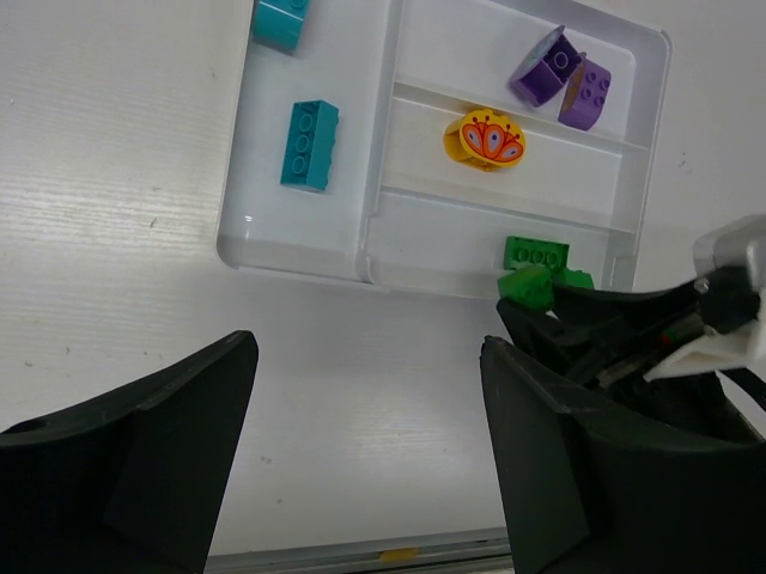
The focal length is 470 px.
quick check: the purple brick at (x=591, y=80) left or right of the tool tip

right

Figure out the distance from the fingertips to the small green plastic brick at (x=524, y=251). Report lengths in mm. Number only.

324

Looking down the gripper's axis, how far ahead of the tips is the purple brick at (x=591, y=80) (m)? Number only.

0.337

